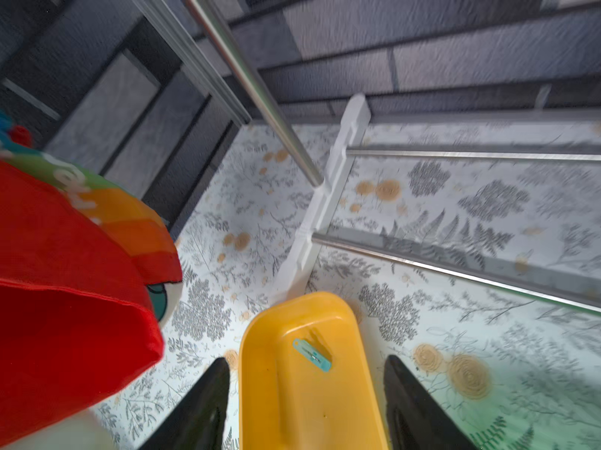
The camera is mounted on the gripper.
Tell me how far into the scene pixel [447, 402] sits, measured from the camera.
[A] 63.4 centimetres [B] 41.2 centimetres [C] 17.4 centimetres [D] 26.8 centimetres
D

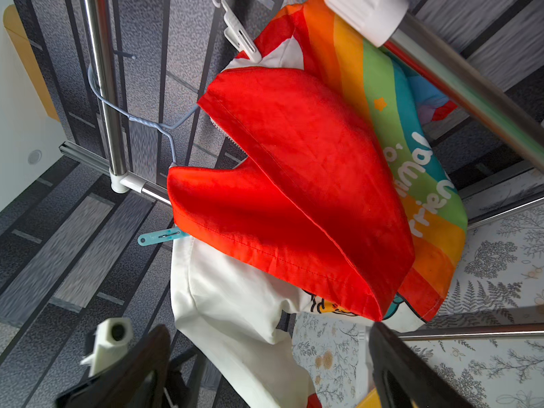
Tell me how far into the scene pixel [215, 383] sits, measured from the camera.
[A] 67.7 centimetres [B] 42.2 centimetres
A

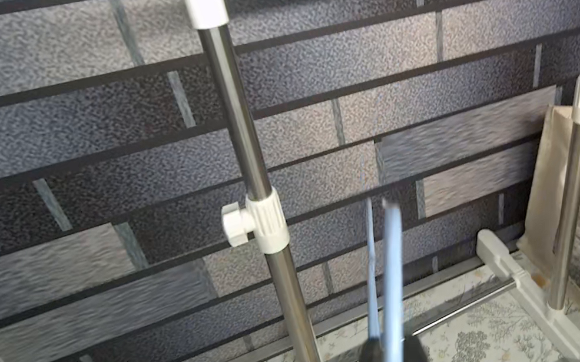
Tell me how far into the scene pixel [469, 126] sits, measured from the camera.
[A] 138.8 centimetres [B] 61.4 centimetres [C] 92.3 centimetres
B

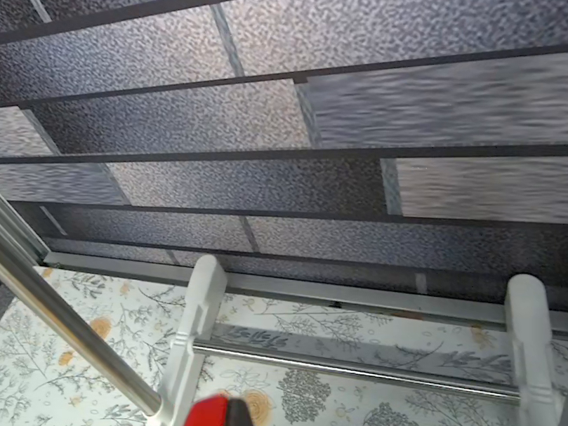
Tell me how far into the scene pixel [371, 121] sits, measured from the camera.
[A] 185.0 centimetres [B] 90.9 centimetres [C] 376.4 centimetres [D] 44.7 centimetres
D

